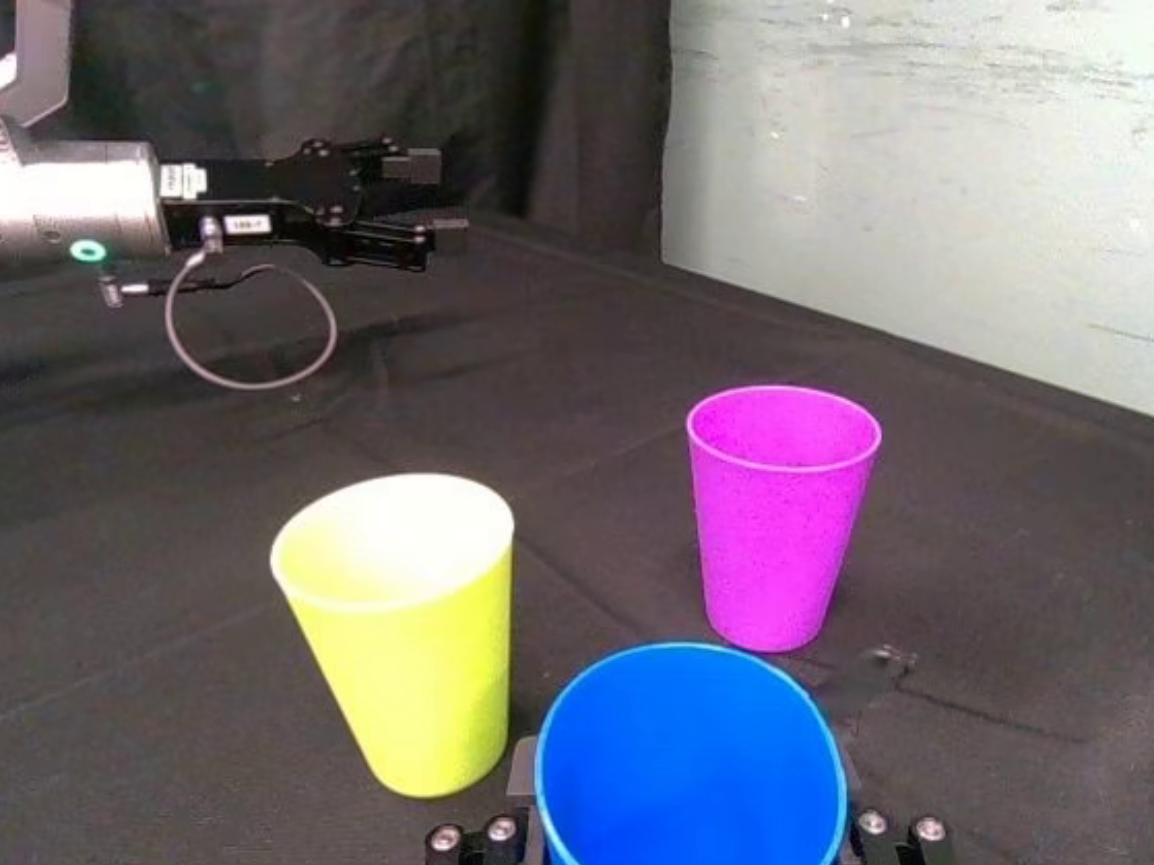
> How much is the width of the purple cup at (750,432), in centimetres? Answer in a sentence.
The purple cup at (750,432) is approximately 5.1 centimetres in width.
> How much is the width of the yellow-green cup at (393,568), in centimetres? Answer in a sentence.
The yellow-green cup at (393,568) is approximately 5.3 centimetres in width.
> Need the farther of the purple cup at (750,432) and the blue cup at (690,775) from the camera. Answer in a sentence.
For the purple cup at (750,432) versus the blue cup at (690,775), the deeper object is the purple cup.
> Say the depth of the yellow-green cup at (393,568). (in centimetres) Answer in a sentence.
The yellow-green cup at (393,568) appears at a camera distance of 24.9 centimetres.
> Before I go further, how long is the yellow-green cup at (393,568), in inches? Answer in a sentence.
The overall length of the yellow-green cup at (393,568) works out to 3.6 inches.
